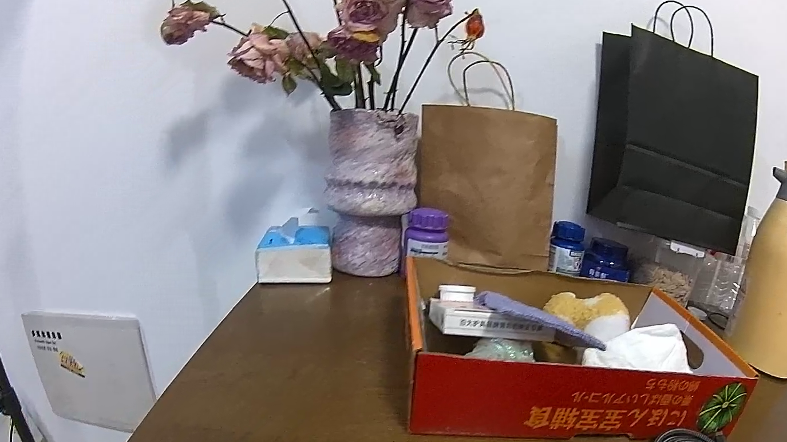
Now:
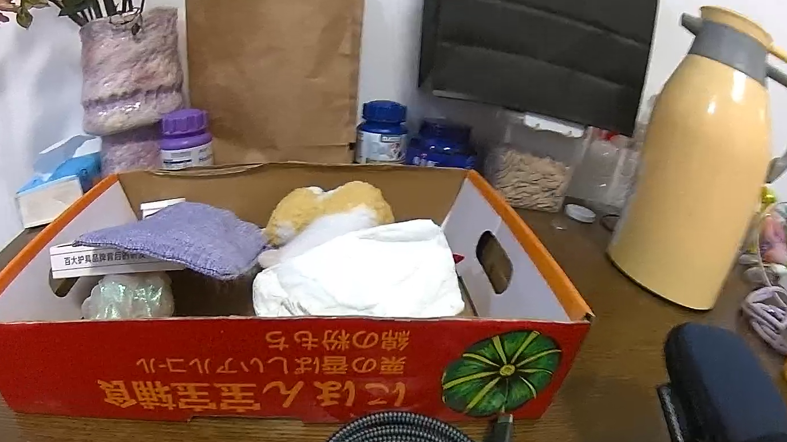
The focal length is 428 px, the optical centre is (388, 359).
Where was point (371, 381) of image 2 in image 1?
[675, 410]
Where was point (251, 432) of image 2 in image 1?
out of view
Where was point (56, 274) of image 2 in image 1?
[449, 331]
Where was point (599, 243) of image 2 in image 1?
hidden
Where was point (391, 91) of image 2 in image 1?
[568, 213]
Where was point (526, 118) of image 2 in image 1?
[671, 244]
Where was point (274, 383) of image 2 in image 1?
[635, 410]
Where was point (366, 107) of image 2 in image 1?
[556, 225]
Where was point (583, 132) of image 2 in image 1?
[704, 254]
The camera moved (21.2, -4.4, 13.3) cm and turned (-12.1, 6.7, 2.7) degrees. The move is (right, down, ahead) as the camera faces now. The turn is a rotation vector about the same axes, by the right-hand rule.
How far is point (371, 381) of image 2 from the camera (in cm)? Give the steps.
Same point in image 1: (675, 410)
Lens distortion: too large to triangulate
Estimated depth ≈ 19.2 cm
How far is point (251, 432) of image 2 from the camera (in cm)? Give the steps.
Same point in image 1: out of view, so can't triangulate
Estimated depth ≈ 20.4 cm
